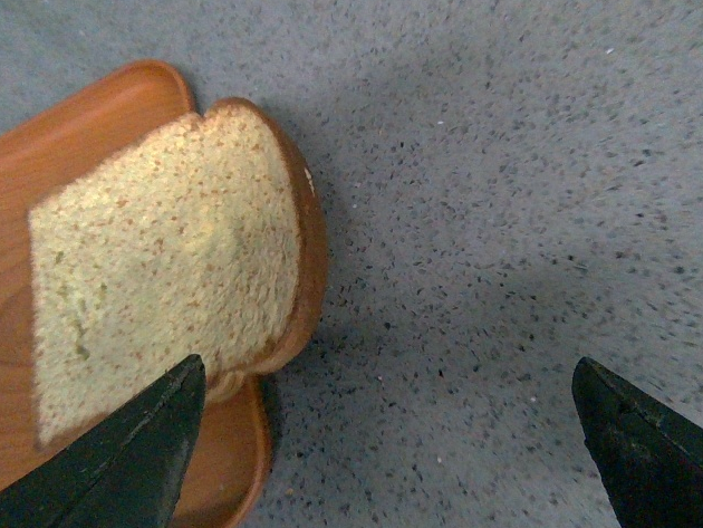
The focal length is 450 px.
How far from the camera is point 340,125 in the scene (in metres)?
0.194

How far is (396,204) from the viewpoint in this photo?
0.582 feet

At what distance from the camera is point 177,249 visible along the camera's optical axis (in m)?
0.165

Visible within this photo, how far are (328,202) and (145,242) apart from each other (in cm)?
7.4

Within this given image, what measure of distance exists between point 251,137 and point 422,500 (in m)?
0.139

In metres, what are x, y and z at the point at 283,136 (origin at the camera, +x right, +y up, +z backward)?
(-0.024, 0.045, -0.158)

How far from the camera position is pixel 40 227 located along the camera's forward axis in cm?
20.5

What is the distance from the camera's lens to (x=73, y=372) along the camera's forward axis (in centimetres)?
17.7

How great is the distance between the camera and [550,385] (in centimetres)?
14.5

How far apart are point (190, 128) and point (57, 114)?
0.115 meters

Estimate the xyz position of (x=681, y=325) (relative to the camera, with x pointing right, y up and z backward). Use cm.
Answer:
(10.5, -2.0, -13.9)

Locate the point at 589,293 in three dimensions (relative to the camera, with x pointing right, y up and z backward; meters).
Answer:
(0.081, -0.010, -0.149)

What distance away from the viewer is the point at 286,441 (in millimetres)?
167

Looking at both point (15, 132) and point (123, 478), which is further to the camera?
point (15, 132)

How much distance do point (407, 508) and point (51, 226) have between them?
193 mm

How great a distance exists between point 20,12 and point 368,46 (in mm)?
248

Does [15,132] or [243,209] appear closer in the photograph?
[243,209]

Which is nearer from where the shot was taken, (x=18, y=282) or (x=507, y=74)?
(x=507, y=74)

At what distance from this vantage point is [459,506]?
0.475 feet

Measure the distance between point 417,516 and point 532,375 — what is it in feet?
0.201

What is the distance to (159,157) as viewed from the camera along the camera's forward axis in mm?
179

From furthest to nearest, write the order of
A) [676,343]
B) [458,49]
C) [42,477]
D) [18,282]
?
[18,282] → [458,49] → [676,343] → [42,477]

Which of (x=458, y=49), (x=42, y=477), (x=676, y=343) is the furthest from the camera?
(x=458, y=49)
